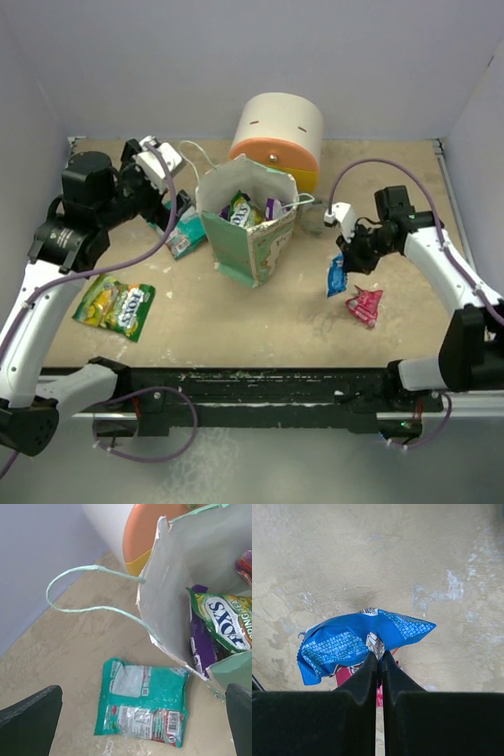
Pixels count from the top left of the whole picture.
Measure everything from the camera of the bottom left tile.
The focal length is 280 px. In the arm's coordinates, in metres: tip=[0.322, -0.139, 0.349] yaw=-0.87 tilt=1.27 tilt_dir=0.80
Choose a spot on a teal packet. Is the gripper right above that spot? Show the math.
Teal packet: at (141, 701)
Where the gripper would land: (215, 742)
Error right in the image ~ -0.110 m
Error up in the image ~ 0.064 m
Image right, in the arm's axes = (cos(yaw), sin(yaw)) = (cos(-0.87), sin(-0.87)) = (0.645, -0.764)
Image up, in the arm's axes = (-sin(yaw), cos(yaw)) = (0.764, 0.645)
Move = error right * image right + error up * image up = -0.110 * (0.645, -0.764) + 0.064 * (0.764, 0.645) = (-0.022, 0.125) m
New position = tip + move = (0.322, -0.139) + (-0.022, 0.125) = (0.300, -0.014) m
Distance to move = sqrt((-0.022)**2 + 0.125**2) = 0.127 m
Lined up (within 0.02 m)? 0.127 >= 0.02, so no
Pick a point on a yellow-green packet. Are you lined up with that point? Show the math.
Yellow-green packet: at (240, 617)
Where the gripper would land: (215, 742)
Error right in the image ~ 0.060 m
Error up in the image ~ 0.141 m
Image right, in the arm's axes = (cos(yaw), sin(yaw)) = (cos(-0.87), sin(-0.87)) = (0.645, -0.764)
Image up, in the arm's axes = (-sin(yaw), cos(yaw)) = (0.764, 0.645)
Move = error right * image right + error up * image up = 0.060 * (0.645, -0.764) + 0.141 * (0.764, 0.645) = (0.146, 0.045) m
New position = tip + move = (0.322, -0.139) + (0.146, 0.045) = (0.468, -0.094) m
Distance to move = sqrt(0.146**2 + 0.045**2) = 0.153 m
Lined up (within 0.02 m)? 0.153 >= 0.02, so no
